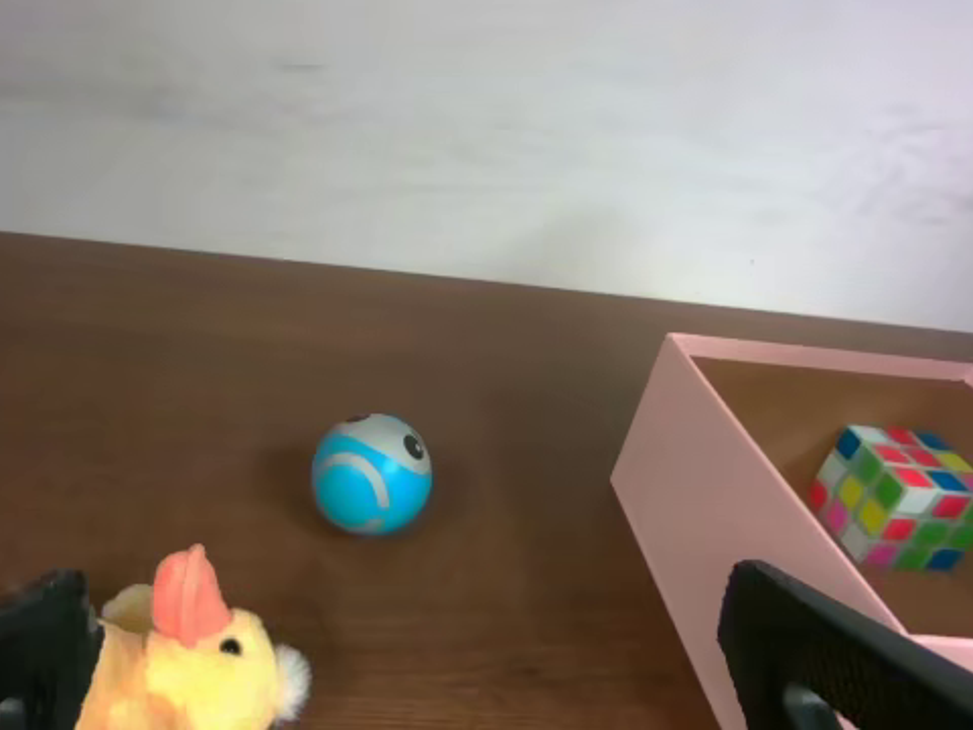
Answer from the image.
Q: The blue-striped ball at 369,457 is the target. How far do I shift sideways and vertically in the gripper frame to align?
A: 2.1 cm left, then 9.6 cm down
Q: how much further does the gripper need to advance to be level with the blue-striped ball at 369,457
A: ~17.9 cm
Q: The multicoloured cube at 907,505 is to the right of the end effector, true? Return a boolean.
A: true
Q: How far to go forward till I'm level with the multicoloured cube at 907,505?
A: ~20.1 cm
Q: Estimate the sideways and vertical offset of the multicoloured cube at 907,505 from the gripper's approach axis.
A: 25.4 cm right, then 14.1 cm down
